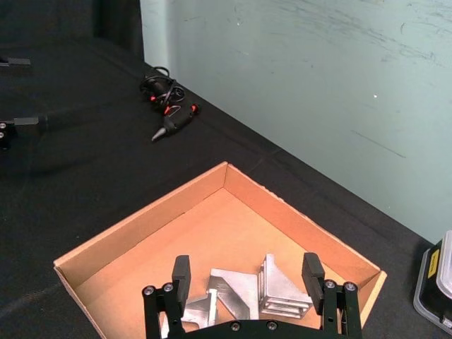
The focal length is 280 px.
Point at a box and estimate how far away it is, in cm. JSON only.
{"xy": [222, 219], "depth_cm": 31.5}
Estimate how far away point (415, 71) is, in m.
0.501
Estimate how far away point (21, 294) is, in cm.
22.6
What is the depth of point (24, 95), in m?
0.444
